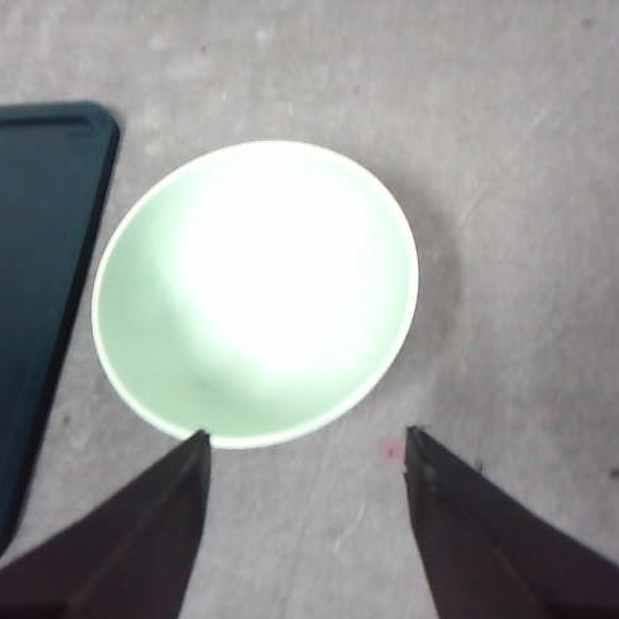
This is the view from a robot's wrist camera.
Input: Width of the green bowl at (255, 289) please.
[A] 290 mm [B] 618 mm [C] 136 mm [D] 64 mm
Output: C
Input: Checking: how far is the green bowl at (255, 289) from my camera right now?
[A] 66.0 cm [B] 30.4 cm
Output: B
